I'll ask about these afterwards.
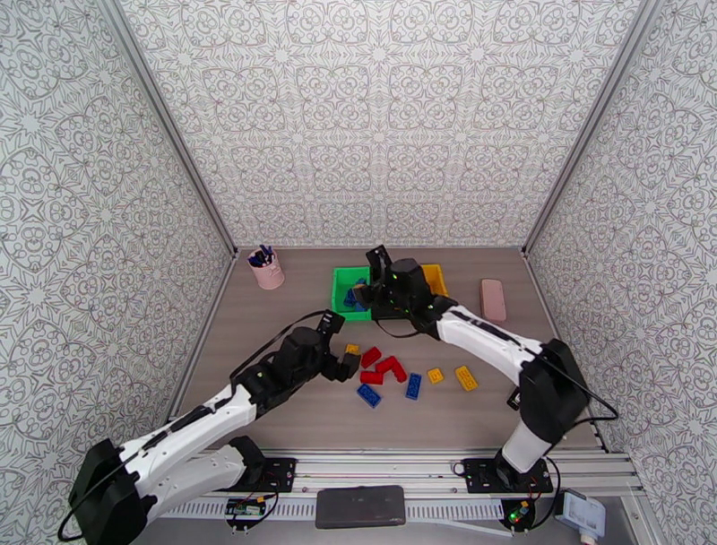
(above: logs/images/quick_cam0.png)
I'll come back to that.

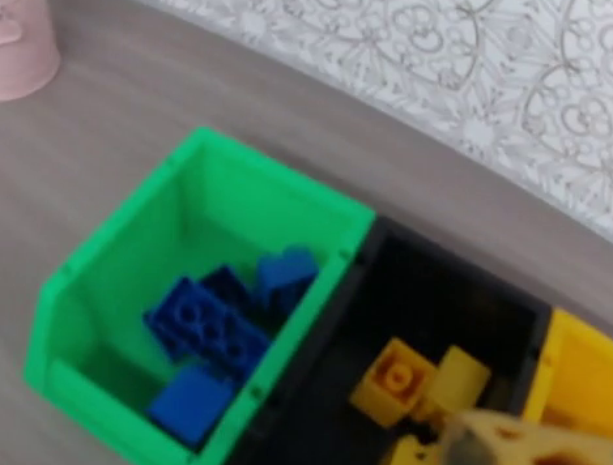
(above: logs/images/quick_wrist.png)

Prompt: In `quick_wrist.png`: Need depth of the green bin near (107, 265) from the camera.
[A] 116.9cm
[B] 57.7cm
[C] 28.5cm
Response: [C]

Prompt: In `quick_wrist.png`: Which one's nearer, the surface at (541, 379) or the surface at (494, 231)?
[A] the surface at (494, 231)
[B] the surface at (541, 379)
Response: [B]

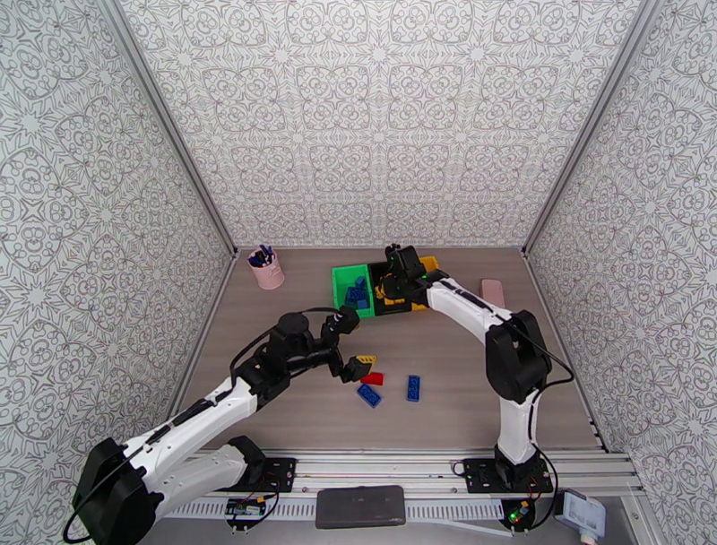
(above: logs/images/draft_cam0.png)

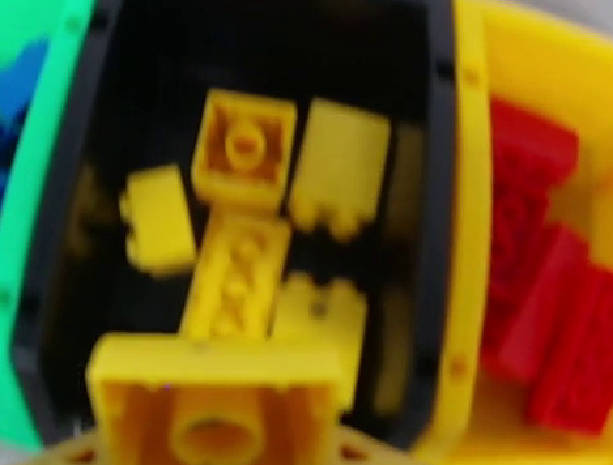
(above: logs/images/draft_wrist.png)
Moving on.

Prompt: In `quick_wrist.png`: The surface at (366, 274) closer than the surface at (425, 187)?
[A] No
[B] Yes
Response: [B]

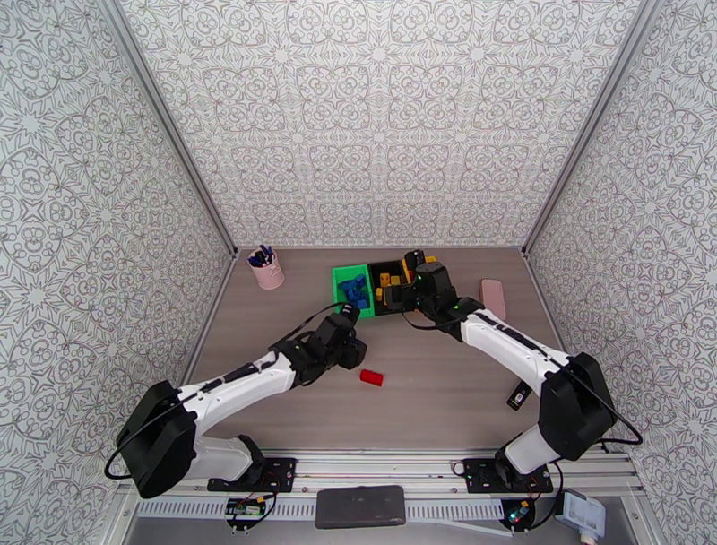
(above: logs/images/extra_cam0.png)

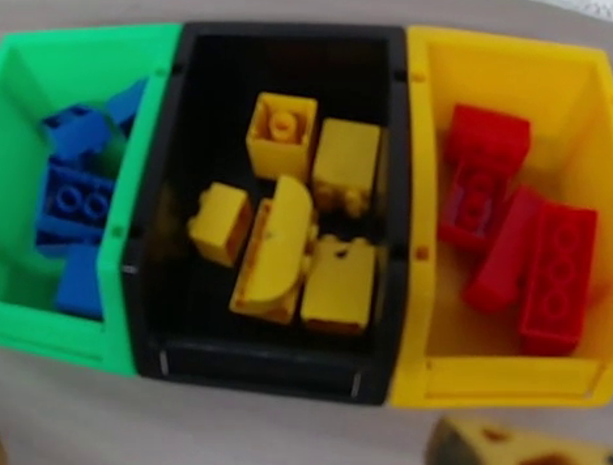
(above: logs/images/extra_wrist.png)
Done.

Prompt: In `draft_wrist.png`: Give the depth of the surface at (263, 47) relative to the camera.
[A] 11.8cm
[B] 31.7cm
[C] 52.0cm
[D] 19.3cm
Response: [D]

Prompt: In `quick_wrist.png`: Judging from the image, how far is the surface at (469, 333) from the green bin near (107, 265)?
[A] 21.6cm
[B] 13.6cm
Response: [A]

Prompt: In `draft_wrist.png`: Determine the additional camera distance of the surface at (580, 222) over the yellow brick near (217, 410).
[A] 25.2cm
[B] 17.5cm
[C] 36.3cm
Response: [B]

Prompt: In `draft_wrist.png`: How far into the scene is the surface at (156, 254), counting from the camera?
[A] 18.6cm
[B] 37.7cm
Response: [A]

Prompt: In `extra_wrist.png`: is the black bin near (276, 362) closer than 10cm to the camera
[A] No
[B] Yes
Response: [A]

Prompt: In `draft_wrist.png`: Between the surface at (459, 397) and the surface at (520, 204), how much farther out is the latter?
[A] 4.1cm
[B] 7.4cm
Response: [B]

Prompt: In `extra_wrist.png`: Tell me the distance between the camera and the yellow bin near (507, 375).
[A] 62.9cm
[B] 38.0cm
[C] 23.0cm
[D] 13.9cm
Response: [C]

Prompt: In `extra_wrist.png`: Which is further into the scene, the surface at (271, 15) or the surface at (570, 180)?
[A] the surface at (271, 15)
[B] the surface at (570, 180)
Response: [A]

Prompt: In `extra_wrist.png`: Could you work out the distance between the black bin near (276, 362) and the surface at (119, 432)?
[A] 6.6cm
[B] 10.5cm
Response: [B]

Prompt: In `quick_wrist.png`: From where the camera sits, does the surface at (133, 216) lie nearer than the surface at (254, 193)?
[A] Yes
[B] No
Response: [A]

